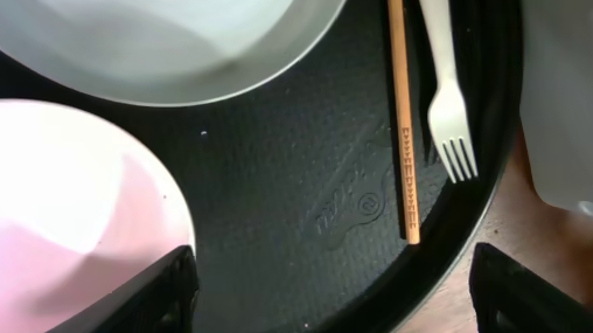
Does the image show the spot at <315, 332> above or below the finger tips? Below.
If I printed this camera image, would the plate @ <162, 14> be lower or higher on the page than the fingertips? Higher.
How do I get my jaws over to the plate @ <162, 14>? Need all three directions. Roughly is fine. Left by 3 inches, then up by 2 inches, then forward by 5 inches.
